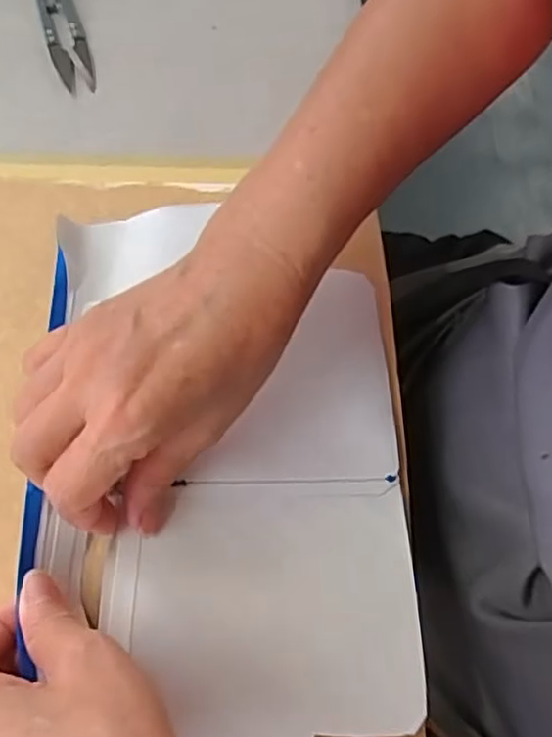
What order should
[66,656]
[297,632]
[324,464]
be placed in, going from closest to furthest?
[66,656] → [297,632] → [324,464]

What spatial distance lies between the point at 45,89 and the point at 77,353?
0.208 metres

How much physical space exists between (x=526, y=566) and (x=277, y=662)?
11.0 cm

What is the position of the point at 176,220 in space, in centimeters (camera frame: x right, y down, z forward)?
(-5.6, -7.8, 34.9)

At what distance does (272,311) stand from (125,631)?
0.484ft

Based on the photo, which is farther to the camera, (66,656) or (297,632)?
(297,632)

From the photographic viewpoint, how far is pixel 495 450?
0.994ft

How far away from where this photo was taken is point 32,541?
0.890ft

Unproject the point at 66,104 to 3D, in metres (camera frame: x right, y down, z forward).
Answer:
(-0.124, -0.152, 0.372)

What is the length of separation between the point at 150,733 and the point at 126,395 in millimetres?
110

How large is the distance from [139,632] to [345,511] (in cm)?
10.7

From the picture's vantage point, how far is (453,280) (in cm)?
36.5

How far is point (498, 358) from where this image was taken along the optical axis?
31.2 cm

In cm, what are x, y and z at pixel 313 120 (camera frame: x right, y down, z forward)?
(1.3, -10.3, 28.1)

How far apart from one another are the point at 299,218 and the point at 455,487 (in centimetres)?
15.2

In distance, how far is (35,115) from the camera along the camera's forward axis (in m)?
0.371

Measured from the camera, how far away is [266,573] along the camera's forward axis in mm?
291

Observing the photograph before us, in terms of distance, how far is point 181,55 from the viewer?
390 mm

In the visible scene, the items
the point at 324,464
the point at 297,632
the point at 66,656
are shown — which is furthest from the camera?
the point at 324,464

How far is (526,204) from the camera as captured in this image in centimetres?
137.1

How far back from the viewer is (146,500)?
0.279 meters

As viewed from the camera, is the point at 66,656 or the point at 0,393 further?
the point at 0,393

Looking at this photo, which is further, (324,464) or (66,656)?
(324,464)
